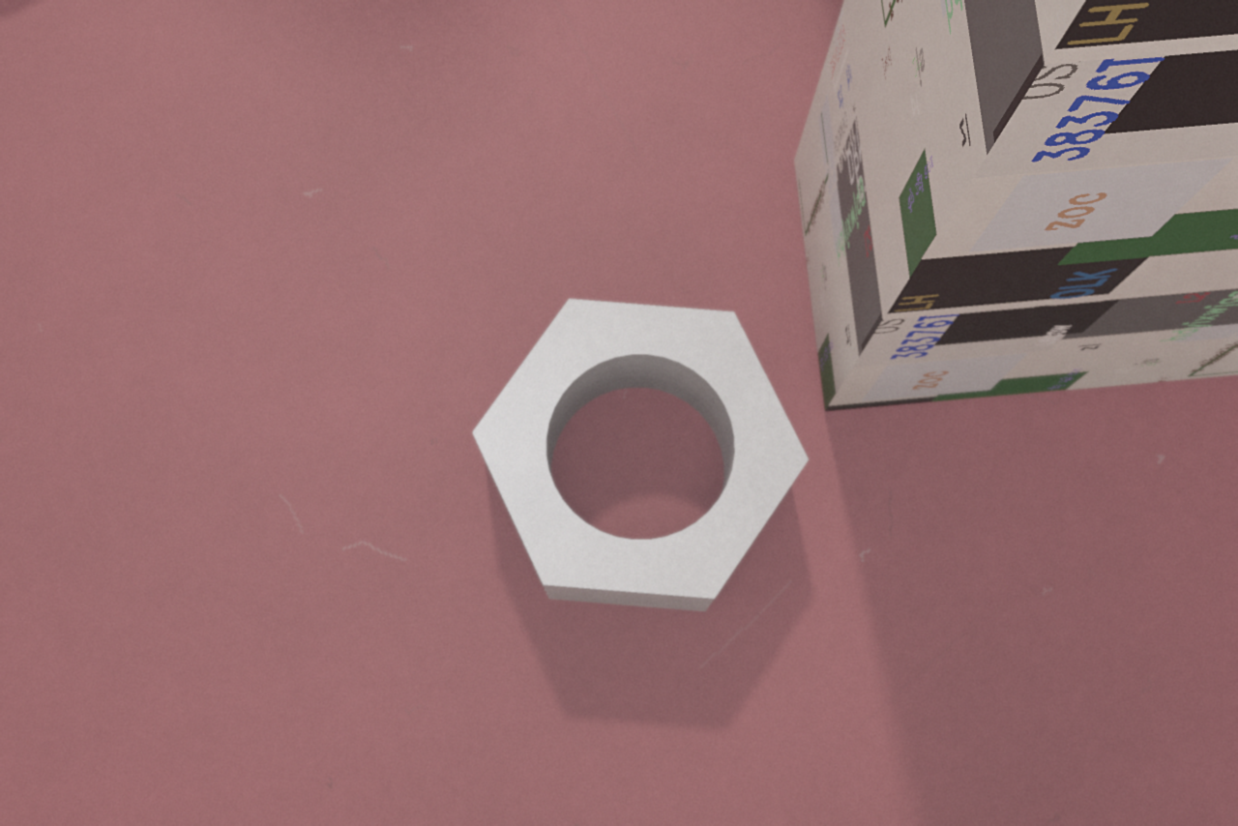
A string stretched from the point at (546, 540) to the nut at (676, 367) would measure 30mm.
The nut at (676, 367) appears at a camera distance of 220mm.
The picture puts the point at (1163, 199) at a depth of 151mm.
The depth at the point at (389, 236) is 242mm.
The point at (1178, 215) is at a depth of 156mm.
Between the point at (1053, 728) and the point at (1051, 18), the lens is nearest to the point at (1051, 18).
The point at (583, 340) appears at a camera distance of 217mm.
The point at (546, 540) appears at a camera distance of 212mm.
